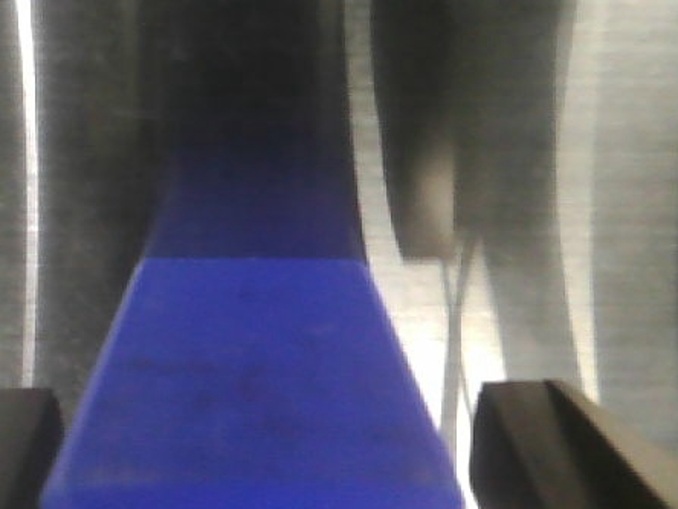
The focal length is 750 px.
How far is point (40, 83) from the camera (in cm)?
13.5
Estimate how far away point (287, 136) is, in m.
0.138
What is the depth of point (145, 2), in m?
0.131
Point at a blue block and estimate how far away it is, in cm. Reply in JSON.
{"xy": [252, 473], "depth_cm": 7.6}
